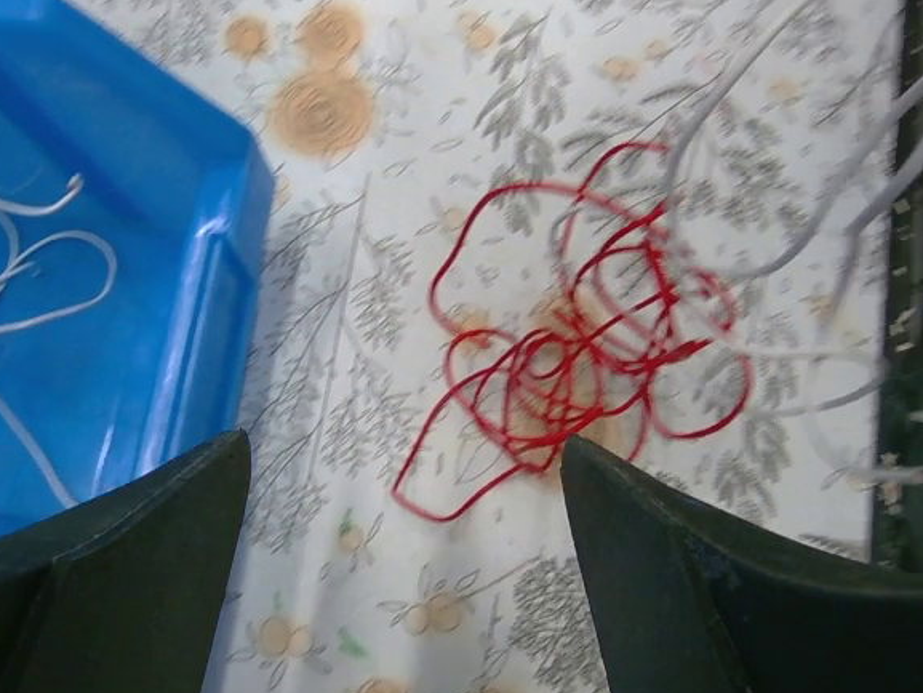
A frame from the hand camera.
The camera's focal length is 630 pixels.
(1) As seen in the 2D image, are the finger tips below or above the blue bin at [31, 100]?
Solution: Below.
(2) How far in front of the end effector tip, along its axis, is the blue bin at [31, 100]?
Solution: 9.8 cm.
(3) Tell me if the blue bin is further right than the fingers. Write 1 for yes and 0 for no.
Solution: 0
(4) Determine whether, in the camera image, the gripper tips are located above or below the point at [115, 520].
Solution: Above.
